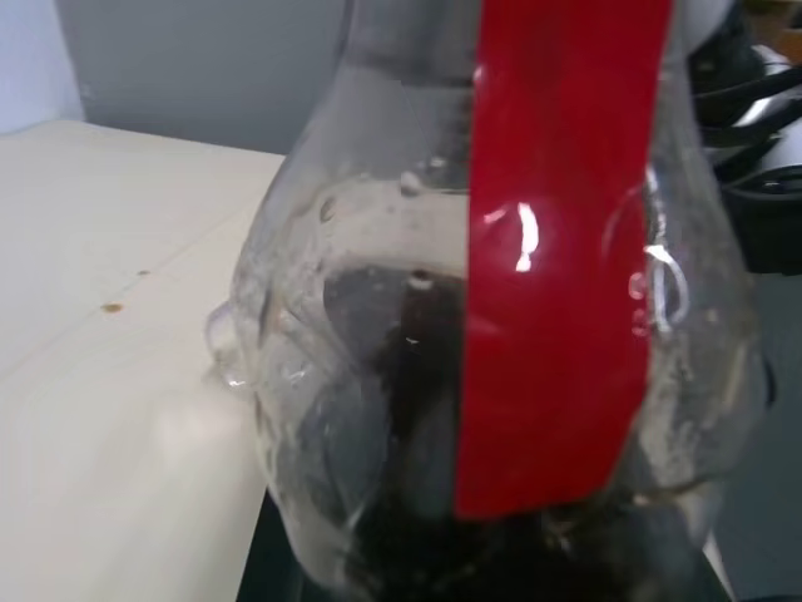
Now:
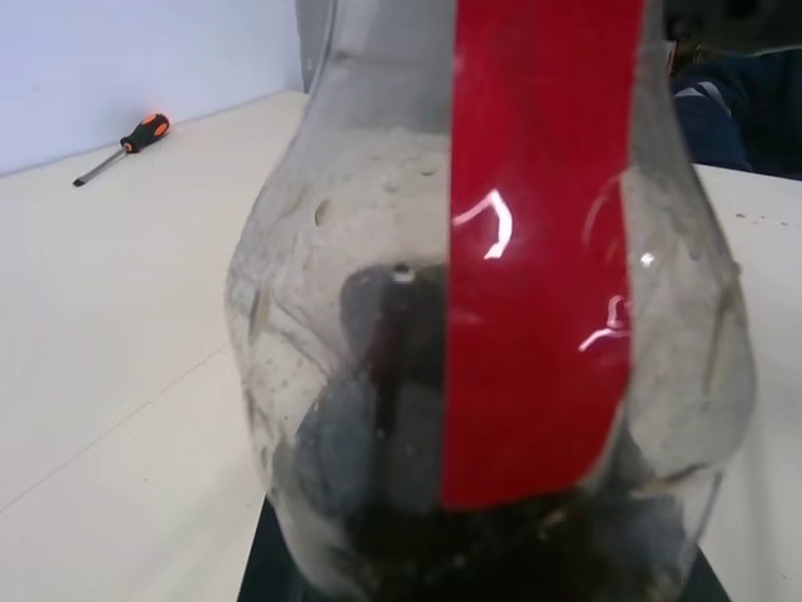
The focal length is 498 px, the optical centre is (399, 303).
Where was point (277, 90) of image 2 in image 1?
[51, 118]
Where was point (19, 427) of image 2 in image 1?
out of view
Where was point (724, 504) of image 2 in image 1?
hidden
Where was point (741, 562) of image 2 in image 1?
hidden
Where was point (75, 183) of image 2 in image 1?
out of view
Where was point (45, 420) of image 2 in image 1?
out of view
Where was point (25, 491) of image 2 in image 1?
out of view
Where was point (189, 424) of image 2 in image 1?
out of view
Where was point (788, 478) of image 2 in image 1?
hidden
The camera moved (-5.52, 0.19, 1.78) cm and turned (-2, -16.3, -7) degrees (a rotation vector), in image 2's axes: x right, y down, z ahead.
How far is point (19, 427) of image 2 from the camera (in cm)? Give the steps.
In image 1: out of view, so can't triangulate
Depth ≈ 24.2 cm
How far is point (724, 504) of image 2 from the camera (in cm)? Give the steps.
In image 1: hidden, so can't triangulate
Depth ≈ 21.5 cm
